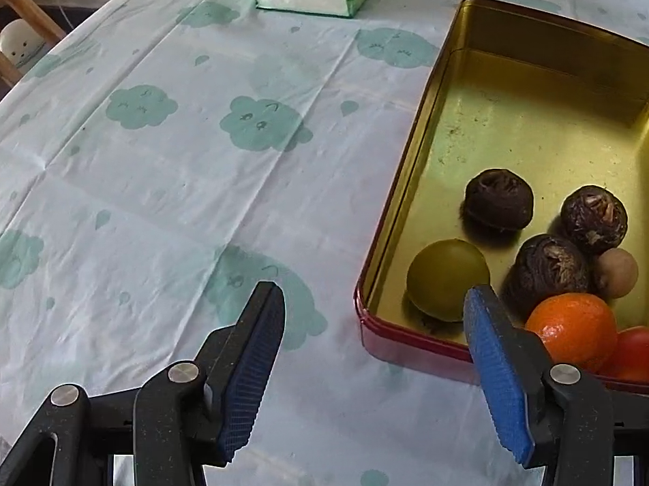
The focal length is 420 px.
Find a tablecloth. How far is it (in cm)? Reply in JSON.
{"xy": [153, 158], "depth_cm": 24.6}
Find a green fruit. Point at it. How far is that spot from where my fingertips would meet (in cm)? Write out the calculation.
Where the fingertips would meet: pixel (371, 291), depth ≈ 13.1 cm
Green fruit: pixel (448, 278), depth ≈ 16.9 cm
Ahead = object depth − fingertip depth = 16.9 − 13.1 = 3.8 cm
Right of the fingertips ≈ 3.2 cm
Down from the fingertips ≈ 0.5 cm
Straight-line distance = √(ahead² + right² + down²) = √(3.8² + 3.2² + 0.5²) = 5.0 cm
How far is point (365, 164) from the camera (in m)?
0.242
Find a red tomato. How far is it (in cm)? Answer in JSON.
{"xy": [640, 353], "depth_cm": 14.6}
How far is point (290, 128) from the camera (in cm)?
25.9
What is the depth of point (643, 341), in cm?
15.0
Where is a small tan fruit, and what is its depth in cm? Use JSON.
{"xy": [616, 271], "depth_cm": 17.7}
